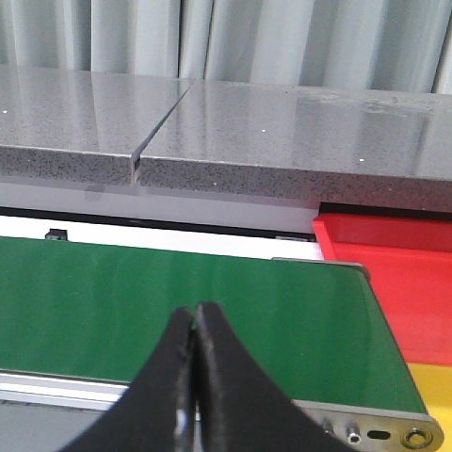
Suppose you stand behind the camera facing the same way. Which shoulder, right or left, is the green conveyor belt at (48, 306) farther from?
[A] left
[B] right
B

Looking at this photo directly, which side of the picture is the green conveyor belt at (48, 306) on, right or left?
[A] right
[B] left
B

